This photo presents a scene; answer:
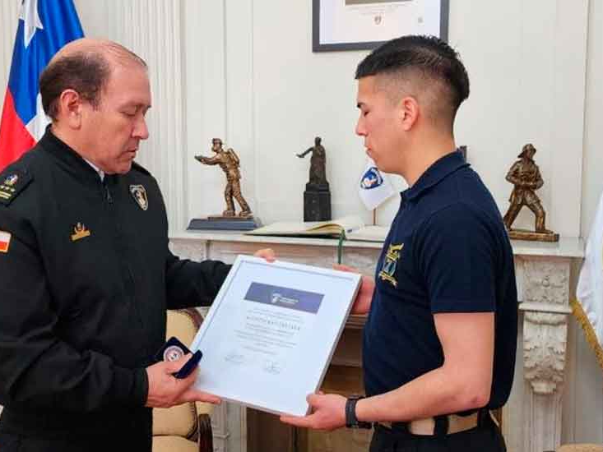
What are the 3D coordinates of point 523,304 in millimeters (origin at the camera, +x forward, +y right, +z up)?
(2748, 785, -278)

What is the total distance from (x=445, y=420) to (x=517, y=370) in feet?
5.07

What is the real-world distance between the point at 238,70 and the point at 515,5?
44.8 inches

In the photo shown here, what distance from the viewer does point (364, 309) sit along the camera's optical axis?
1829 millimetres

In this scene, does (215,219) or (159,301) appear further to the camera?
(215,219)

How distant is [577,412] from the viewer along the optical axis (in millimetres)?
3019

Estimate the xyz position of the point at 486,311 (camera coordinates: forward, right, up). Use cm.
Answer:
(131, 31, -15)

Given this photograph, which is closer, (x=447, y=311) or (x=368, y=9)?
(x=447, y=311)

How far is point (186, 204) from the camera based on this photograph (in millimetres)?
3349

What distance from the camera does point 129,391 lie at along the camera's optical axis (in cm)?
150

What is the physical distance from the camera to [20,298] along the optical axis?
1406 millimetres

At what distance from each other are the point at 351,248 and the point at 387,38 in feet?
2.82

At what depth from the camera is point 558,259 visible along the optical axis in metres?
2.70

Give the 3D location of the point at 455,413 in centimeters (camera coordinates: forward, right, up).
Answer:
(145, 29, -35)

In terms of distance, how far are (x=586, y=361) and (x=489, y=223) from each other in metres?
1.87

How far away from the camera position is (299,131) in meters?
3.23

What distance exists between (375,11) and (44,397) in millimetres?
2161

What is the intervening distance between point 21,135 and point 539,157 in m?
2.10

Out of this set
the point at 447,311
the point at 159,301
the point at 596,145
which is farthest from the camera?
the point at 596,145

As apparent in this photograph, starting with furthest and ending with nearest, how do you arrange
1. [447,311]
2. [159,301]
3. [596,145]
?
1. [596,145]
2. [159,301]
3. [447,311]

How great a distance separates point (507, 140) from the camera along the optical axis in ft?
9.88

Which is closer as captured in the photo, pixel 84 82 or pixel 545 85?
pixel 84 82

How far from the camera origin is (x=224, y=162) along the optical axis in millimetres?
3113
